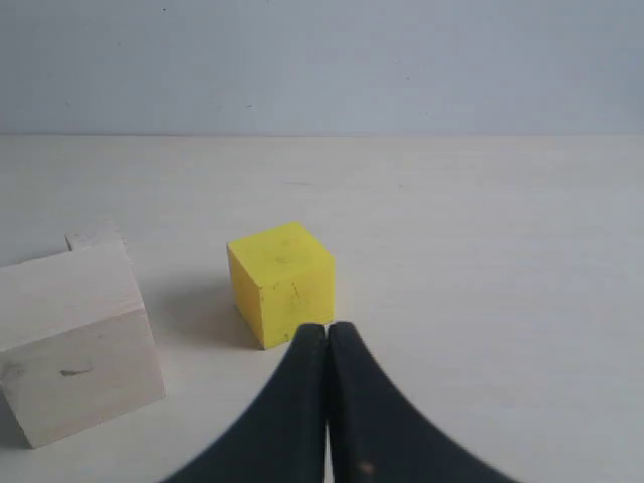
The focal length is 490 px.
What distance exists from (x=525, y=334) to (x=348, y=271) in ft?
0.486

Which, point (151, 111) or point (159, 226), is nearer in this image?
point (159, 226)

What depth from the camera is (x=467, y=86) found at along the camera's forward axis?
634 mm

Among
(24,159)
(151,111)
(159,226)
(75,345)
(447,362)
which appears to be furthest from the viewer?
(151,111)

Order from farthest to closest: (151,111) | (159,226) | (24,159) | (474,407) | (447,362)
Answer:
(151,111), (24,159), (159,226), (447,362), (474,407)

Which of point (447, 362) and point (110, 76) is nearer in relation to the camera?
point (447, 362)

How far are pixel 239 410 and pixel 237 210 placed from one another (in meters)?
0.246

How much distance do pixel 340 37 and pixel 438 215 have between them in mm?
256

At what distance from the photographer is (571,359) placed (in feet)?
1.149

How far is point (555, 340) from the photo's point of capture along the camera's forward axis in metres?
0.366

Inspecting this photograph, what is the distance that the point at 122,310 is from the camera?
0.915 ft

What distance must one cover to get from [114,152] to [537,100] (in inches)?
21.48

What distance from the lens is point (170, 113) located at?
0.672 meters

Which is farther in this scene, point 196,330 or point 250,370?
point 196,330

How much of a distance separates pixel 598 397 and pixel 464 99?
0.421 metres

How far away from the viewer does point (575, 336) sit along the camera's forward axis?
0.369m

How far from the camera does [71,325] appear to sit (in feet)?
0.879

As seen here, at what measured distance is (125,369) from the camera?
0.299 m

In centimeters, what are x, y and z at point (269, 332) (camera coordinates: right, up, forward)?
(-3.6, -7.8, 35.1)

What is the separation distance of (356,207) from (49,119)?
17.89 inches

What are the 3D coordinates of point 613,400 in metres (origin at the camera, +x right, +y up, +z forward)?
(0.188, -0.115, 0.322)

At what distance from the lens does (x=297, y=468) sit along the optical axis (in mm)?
63

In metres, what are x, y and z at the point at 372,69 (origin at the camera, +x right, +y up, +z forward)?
(0.066, 0.192, 0.627)
